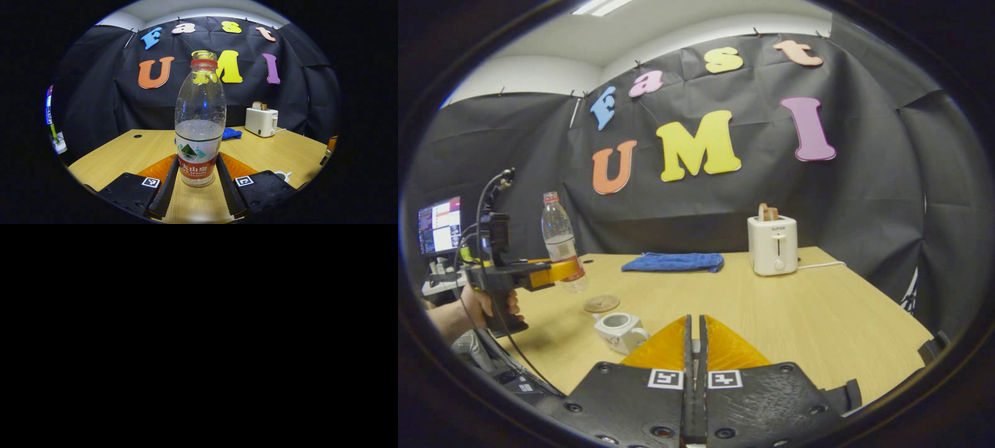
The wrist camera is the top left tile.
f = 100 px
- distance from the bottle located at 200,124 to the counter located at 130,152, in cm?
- Roughly 38.0 centimeters
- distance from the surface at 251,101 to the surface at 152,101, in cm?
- Roughly 67.2 centimeters
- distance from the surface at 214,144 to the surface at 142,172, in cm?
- Roughly 8.7 centimeters
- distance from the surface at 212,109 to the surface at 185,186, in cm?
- Roughly 20.8 centimeters
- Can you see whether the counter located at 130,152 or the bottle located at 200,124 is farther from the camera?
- The counter
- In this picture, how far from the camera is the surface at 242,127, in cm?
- Roughly 59.5 centimeters
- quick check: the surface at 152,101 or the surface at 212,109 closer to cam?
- The surface at 212,109
